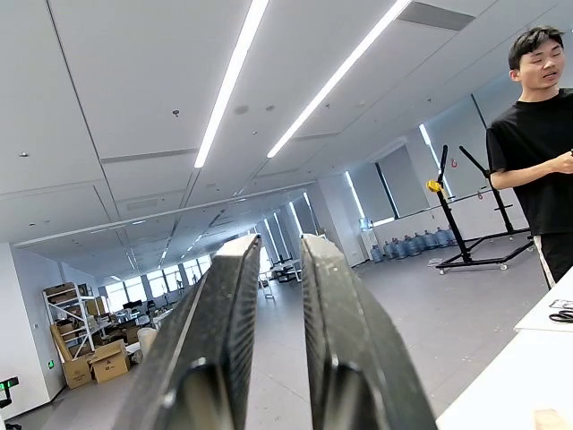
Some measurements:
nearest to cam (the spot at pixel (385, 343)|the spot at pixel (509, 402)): The spot at pixel (385, 343)
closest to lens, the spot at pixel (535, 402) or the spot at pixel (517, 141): The spot at pixel (535, 402)
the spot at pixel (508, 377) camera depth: 59.2cm
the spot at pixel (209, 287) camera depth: 6.6cm
